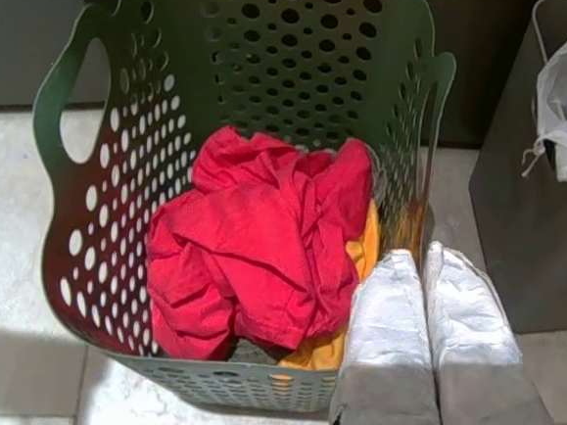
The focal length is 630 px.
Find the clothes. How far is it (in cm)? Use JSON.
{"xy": [259, 242], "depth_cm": 56.7}
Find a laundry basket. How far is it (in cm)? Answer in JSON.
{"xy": [249, 173], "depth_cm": 65.0}
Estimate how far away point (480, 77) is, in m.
0.74
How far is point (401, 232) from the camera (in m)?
0.56
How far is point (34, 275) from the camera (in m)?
0.75
